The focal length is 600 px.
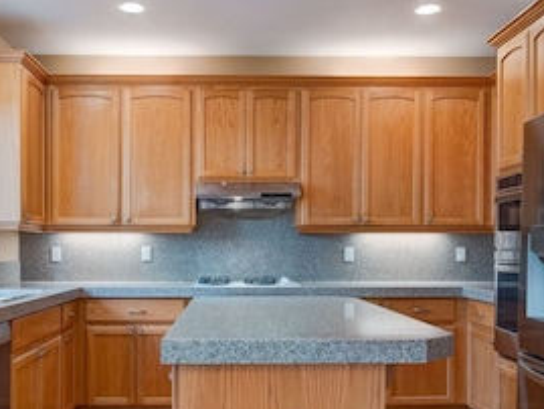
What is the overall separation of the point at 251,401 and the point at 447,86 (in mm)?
3498

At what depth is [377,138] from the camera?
178 inches

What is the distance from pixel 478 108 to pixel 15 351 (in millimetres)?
3588

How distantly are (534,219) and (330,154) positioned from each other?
6.63ft

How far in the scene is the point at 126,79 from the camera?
14.5 feet

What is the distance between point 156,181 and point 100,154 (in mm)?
456

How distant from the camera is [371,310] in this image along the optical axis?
7.53 ft

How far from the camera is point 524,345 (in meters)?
2.64

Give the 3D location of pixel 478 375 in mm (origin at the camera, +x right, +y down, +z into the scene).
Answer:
(1372, 1148, 3947)

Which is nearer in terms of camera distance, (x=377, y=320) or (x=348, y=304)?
(x=377, y=320)

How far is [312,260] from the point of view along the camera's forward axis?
15.4ft

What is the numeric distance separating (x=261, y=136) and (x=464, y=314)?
192 centimetres

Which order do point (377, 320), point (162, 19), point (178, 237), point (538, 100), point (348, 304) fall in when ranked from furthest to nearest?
point (178, 237), point (162, 19), point (538, 100), point (348, 304), point (377, 320)

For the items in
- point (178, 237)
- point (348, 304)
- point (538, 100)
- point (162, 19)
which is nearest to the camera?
point (348, 304)

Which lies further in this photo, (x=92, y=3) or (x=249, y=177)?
(x=249, y=177)

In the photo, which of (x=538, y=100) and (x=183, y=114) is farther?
(x=183, y=114)

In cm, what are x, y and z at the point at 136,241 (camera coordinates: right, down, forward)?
(-106, 30, 462)

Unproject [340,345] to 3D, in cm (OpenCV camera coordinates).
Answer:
(19, 39, 163)

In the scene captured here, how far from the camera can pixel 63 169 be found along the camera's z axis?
4.36m

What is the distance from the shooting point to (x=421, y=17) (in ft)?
12.9

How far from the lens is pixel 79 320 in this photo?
397 centimetres

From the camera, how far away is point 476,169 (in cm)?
454

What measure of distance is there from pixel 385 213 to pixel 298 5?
5.38 feet
